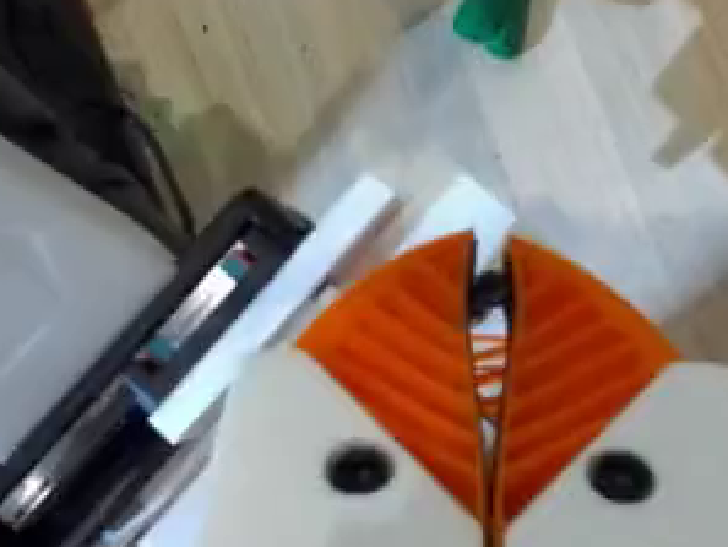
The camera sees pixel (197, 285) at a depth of 19 cm.
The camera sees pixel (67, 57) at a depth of 41 cm.
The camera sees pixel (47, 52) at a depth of 41 cm.
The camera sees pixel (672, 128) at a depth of 35 cm.
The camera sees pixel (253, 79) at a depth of 40 cm.
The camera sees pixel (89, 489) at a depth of 21 cm.
